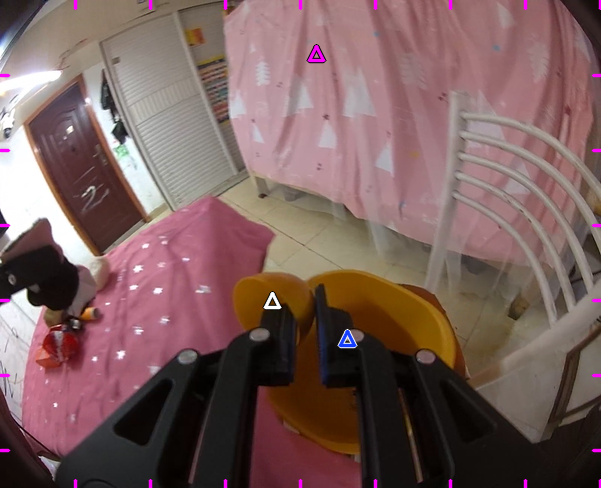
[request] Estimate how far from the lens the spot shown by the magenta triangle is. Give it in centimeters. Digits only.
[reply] 81
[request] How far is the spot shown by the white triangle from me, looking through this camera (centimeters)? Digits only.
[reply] 10
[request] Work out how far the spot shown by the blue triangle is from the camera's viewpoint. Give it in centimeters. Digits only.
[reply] 8
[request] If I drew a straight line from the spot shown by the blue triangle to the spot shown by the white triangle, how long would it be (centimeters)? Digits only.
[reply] 4
